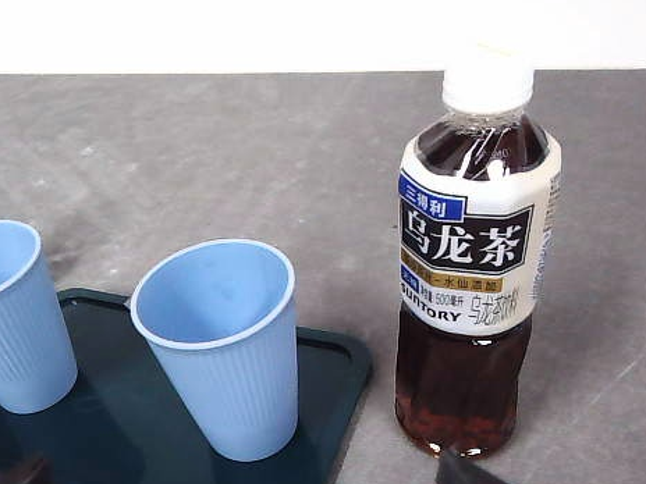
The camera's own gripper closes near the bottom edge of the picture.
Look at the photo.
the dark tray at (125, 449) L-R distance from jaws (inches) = left: 2.8
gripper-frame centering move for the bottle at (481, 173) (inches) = right: 3.2 / up: 1.6
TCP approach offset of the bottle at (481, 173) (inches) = 4.7
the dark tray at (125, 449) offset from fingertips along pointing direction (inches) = 8.7
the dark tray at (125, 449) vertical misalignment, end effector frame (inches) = down: 5.3
